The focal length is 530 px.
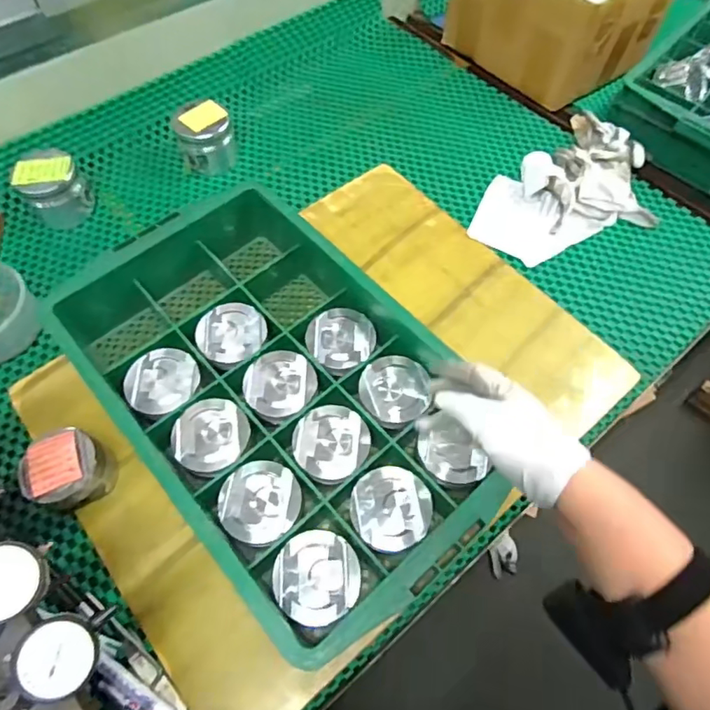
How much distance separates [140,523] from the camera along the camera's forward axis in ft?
1.986

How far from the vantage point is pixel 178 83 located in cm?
90.3

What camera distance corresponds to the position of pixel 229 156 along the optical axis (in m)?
0.885

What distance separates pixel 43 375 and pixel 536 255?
2.323 feet

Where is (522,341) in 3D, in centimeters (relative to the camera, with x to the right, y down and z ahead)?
(23.1, -1.9, 73.4)

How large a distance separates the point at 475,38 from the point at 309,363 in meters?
0.804

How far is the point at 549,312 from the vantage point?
0.743 m

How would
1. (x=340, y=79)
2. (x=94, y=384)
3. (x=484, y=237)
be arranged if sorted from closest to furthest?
1. (x=94, y=384)
2. (x=484, y=237)
3. (x=340, y=79)

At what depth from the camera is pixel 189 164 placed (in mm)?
860

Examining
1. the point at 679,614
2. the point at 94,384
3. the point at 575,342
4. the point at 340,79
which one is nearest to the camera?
the point at 679,614

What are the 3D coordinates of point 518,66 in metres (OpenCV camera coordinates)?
(0.308, -0.544, 1.001)

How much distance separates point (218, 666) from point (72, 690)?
18.0 centimetres

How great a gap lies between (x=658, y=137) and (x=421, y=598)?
86.7 cm

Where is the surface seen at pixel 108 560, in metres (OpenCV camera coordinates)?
(-0.272, 0.227, 0.587)

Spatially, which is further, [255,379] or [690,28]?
[690,28]

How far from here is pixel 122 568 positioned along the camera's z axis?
22.92 inches

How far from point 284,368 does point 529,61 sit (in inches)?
30.46

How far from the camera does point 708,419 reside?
153.6cm

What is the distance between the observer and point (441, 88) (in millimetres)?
1022

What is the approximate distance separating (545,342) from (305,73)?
69.5 centimetres

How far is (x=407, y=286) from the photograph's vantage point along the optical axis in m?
0.766

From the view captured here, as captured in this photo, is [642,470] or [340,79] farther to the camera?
[642,470]

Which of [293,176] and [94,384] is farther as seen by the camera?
[293,176]
